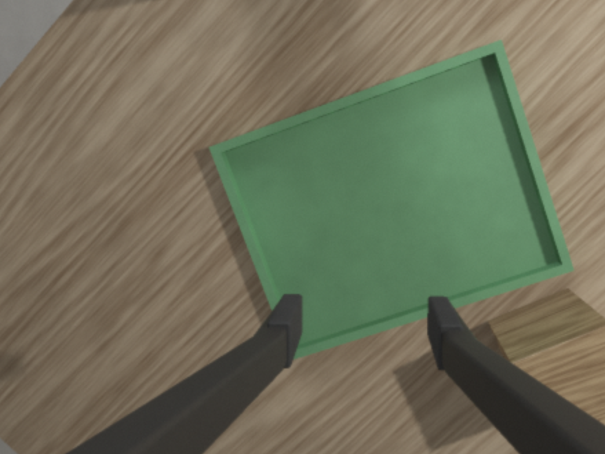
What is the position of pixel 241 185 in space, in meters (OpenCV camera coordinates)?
(-0.039, -0.029, 0.306)

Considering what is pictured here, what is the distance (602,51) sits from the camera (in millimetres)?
247

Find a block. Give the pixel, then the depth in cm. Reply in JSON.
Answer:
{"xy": [572, 356], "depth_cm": 23.2}

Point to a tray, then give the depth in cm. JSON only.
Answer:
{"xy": [396, 200], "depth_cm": 28.8}

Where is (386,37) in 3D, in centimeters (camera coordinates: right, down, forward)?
(5.5, -12.3, 27.1)

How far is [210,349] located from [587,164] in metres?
0.291

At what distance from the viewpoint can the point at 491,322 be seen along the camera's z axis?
0.291m

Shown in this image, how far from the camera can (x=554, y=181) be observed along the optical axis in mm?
268

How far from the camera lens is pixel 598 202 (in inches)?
10.45

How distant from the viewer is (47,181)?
13.20 inches

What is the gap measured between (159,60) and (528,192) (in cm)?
26.2

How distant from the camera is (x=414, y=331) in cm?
30.7

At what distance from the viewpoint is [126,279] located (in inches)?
13.35

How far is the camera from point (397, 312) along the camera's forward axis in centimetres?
30.3
